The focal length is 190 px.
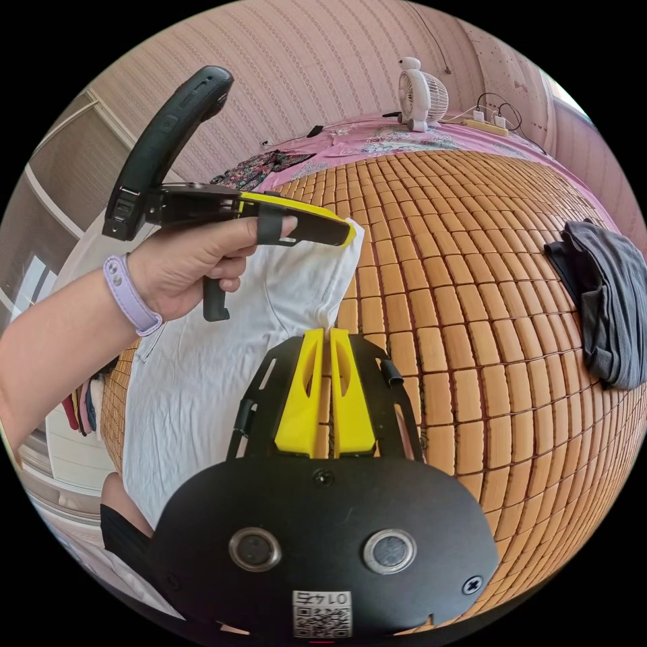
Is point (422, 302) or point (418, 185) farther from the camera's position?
point (418, 185)

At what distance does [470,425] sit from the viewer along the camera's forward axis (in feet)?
0.339

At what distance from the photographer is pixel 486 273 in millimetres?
142

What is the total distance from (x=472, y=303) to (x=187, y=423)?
14.15 inches

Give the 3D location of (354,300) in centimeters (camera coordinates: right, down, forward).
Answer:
(3.3, -2.8, 18.8)

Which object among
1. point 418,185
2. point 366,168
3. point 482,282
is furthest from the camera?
point 366,168

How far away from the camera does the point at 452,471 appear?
9.4 centimetres

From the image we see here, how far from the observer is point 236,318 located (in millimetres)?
249

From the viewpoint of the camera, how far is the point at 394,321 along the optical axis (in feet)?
0.537

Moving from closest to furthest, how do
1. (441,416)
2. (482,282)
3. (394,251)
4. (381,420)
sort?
(381,420), (441,416), (482,282), (394,251)

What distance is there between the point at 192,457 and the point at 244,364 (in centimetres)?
14.5

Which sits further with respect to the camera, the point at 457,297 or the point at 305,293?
the point at 305,293

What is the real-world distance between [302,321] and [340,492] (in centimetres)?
16.8

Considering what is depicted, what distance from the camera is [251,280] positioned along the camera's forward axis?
27.0 cm

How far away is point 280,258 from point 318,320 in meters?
0.122

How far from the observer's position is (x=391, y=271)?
0.186 meters

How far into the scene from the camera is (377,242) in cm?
21.1

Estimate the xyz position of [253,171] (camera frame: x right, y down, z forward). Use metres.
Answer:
(-0.236, -0.544, 0.497)

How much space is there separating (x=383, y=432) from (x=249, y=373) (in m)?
0.173

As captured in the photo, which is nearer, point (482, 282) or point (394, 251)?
point (482, 282)

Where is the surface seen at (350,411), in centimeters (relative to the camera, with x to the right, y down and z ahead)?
(1.1, 3.2, 6.8)

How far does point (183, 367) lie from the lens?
10.04 inches

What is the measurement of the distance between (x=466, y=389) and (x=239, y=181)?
75.6 cm
